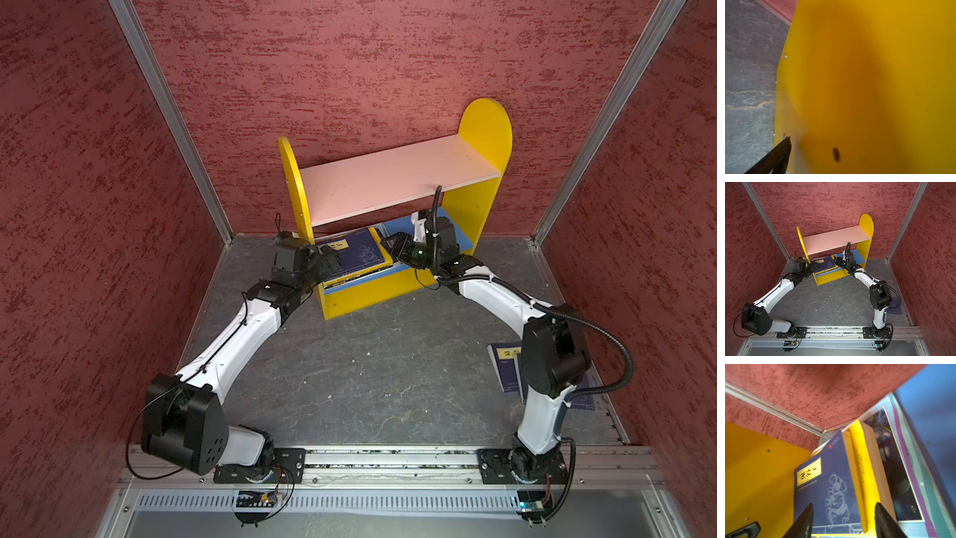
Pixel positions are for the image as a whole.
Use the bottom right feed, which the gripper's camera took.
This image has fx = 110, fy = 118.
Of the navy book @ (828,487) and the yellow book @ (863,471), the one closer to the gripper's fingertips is the yellow book.
